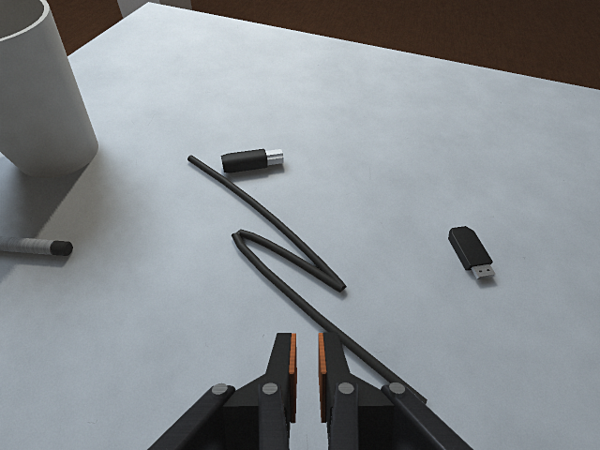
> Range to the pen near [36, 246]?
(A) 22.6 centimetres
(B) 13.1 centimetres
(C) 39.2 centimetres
A
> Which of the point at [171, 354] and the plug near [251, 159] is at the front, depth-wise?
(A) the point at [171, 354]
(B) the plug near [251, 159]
A
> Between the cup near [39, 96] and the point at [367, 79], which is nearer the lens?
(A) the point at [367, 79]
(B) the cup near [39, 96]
B
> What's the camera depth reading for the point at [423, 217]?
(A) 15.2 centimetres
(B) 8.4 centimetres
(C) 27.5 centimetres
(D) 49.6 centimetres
C
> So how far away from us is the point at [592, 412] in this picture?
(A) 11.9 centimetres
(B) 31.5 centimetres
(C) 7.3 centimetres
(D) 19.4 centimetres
D
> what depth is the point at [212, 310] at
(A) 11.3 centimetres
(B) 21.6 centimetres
B
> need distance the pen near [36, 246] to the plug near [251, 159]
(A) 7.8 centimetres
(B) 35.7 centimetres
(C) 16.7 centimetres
C
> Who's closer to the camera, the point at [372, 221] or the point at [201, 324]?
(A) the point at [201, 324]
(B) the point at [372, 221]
A
